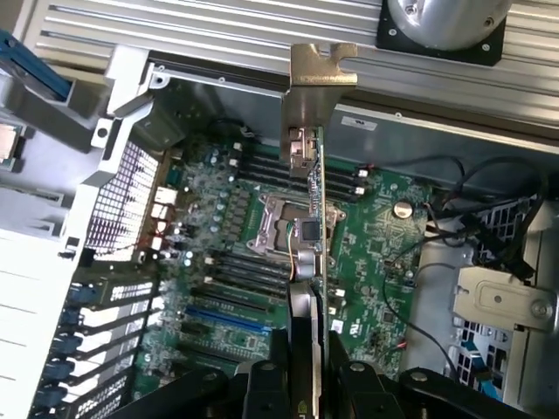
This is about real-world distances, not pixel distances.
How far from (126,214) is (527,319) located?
377 millimetres

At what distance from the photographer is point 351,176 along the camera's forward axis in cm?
39.9

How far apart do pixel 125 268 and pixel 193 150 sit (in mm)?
158

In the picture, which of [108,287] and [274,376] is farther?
[108,287]

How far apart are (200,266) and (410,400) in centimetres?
32.8

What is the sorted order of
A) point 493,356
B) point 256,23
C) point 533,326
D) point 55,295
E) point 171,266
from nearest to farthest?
point 55,295 < point 533,326 < point 493,356 < point 171,266 < point 256,23

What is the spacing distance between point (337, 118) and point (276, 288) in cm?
19.6

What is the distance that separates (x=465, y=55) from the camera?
435mm

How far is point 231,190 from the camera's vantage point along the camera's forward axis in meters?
0.408

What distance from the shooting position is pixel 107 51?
1.516ft

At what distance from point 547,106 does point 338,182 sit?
11.11 inches

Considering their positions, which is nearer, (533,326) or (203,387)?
(203,387)

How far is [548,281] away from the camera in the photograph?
0.974ft

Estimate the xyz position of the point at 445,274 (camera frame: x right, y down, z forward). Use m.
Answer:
(0.191, 0.070, 0.391)

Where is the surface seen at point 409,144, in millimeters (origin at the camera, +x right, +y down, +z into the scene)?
(116, -62, 306)

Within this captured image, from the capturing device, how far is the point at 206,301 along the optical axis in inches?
15.35

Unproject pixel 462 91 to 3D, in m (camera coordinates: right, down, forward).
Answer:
(0.234, -0.156, 0.434)

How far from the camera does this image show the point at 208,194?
1.342 ft

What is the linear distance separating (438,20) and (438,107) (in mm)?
223

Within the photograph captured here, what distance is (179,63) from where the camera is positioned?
0.883ft

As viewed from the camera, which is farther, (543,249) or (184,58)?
(543,249)

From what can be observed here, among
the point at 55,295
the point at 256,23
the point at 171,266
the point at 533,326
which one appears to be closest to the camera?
the point at 55,295

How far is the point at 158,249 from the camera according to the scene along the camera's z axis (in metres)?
0.390
